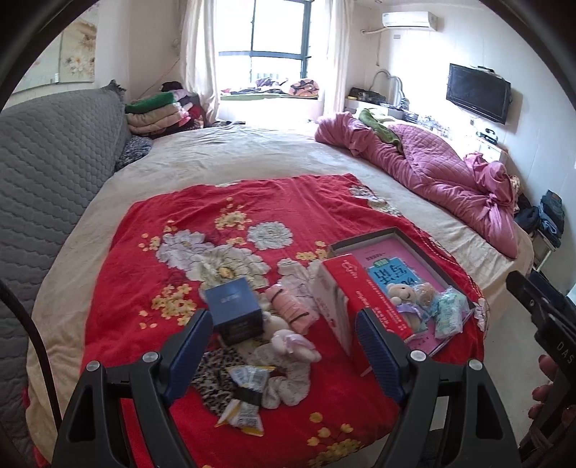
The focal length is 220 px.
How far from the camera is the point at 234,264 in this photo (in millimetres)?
459

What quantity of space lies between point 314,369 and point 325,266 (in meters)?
0.163

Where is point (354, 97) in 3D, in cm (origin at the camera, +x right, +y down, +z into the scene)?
(103.9, -232.9, 262.1)

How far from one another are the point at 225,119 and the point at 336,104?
5.059ft

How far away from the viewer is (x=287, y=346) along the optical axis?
11.06 inches

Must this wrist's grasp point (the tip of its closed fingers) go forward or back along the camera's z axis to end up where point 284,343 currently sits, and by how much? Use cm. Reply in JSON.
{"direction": "forward", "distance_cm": 15.5}

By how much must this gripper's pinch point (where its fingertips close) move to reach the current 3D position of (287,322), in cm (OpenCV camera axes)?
(0.3, 8.0, 22.0)

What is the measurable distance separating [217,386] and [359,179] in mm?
862

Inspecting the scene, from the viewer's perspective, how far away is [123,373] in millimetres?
58

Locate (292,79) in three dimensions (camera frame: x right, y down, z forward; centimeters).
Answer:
(10.1, -247.5, 246.4)

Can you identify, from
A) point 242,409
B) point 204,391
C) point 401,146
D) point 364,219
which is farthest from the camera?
point 401,146

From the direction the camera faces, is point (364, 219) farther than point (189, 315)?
Yes

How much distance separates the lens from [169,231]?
0.528m

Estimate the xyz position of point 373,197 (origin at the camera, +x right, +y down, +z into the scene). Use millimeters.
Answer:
(309, -193, 725)

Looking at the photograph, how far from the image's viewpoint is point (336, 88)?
2.387m

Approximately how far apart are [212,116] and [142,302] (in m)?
2.439

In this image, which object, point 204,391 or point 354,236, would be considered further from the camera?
point 354,236

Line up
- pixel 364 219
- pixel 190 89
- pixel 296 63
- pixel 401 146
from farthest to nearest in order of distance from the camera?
pixel 296 63 > pixel 190 89 > pixel 401 146 > pixel 364 219

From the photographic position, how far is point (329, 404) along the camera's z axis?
0.836 feet

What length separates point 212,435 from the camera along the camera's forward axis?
8.19 inches

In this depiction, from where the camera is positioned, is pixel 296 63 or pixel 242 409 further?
pixel 296 63

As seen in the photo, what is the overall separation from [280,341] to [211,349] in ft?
0.403

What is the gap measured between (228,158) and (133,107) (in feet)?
4.043

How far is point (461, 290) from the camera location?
0.376 m

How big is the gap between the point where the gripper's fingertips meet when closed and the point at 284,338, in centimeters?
18.4

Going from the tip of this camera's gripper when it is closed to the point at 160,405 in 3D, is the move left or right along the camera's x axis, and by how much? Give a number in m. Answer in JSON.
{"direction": "left", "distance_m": 0.039}

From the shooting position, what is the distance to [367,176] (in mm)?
881
